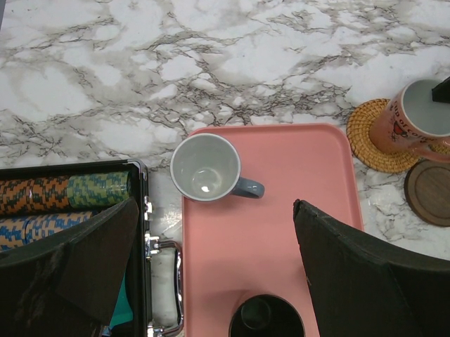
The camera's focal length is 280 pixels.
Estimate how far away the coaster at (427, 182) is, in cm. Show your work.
True span: about 8.3 cm
Edges: (427, 160), (427, 222)
Span in the image = 222 - 160 = 62 px
Distance = focal length * true span / span in the image = 280 * 8.3 / 62 = 37.5 cm
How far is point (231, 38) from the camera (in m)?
0.41
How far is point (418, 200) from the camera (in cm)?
35.2
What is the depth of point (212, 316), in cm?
31.6
